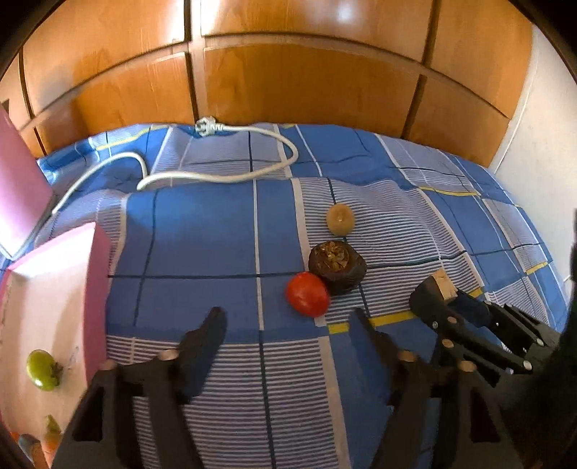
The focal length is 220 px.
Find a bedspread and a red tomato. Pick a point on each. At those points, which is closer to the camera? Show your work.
Bedspread: at (285, 398), depth ≈ 11.2 cm
Red tomato: at (307, 293), depth ≈ 13.6 cm
Compare the depths: 11.2 < 13.6
Closer to the camera: bedspread
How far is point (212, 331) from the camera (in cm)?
8.9
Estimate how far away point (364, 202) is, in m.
0.211
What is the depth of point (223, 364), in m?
0.122
